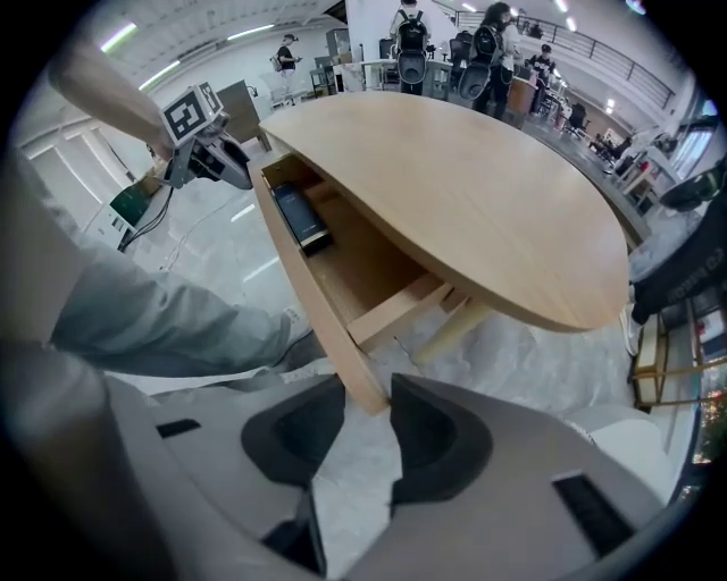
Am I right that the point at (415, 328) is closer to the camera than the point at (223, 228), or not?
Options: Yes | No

Yes

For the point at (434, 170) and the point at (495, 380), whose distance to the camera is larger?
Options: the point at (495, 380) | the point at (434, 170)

the point at (495, 380)

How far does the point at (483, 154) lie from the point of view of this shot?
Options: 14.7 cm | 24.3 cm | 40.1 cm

14.7 cm

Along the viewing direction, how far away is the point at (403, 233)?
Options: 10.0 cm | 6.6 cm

10.0 cm

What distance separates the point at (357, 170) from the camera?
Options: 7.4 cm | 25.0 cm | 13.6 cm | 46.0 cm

13.6 cm

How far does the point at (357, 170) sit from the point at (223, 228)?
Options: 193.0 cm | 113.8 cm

113.8 cm

